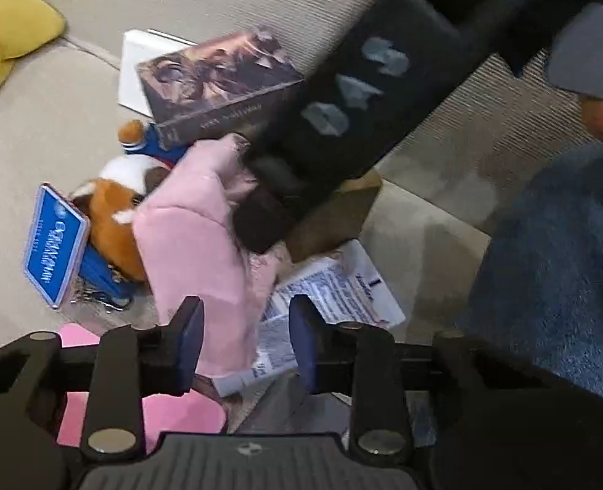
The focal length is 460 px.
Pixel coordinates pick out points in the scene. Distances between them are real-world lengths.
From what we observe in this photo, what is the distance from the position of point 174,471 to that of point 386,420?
1.37 inches

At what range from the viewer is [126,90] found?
0.282 metres

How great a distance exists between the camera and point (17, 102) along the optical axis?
0.274 meters

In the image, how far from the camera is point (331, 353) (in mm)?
106

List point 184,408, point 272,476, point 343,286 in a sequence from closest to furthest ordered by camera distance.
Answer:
point 272,476 → point 184,408 → point 343,286

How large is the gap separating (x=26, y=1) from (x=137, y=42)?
4.44 inches

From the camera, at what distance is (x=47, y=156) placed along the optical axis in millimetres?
259

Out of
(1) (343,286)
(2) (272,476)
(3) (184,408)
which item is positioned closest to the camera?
(2) (272,476)

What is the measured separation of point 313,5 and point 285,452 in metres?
0.232

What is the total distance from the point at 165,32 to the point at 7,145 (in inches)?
5.30

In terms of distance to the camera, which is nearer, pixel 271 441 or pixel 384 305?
pixel 271 441

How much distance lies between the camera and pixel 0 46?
25.5cm

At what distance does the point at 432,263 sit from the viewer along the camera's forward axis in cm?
28.9

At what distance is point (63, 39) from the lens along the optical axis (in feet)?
1.003

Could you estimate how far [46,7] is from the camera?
281 mm

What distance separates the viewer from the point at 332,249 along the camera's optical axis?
26.4 centimetres

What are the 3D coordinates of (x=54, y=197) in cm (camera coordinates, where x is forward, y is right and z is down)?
(18.5, -11.0, -2.0)

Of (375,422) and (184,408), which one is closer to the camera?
(375,422)

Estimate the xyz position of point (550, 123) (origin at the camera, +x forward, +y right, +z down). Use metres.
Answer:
(0.219, 0.138, -0.062)

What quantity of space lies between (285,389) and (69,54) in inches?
11.20

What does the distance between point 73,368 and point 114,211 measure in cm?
11.0

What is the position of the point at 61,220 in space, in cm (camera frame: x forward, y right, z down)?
(18.6, -10.7, -1.0)
